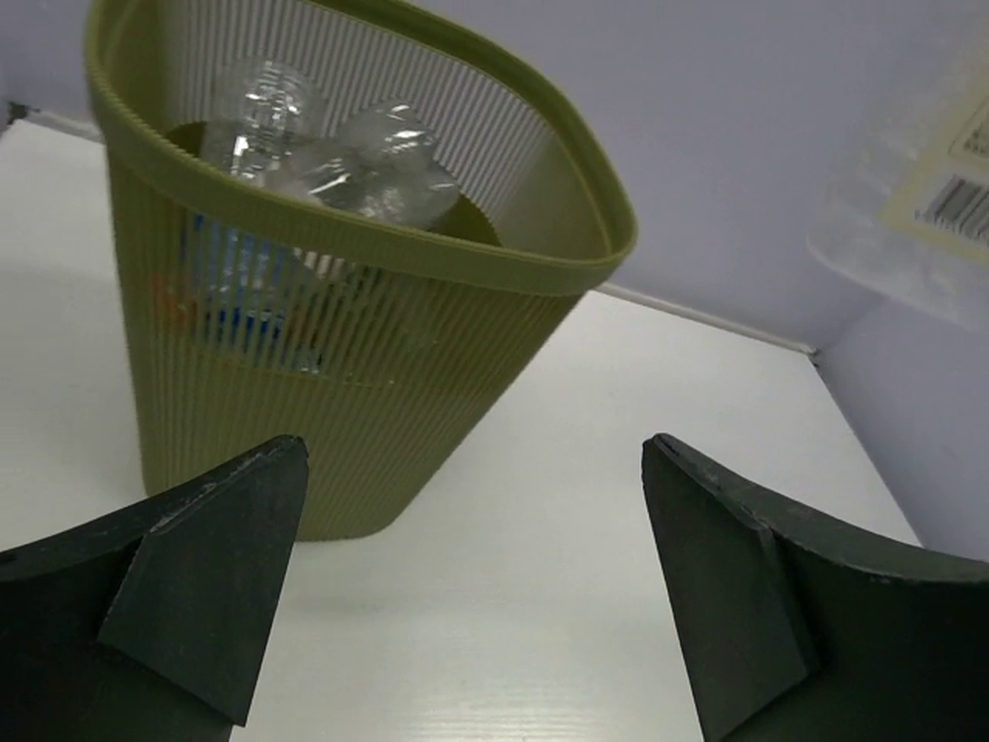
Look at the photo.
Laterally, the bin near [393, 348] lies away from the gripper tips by 0.04 meters left.
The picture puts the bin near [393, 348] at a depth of 0.28 meters.
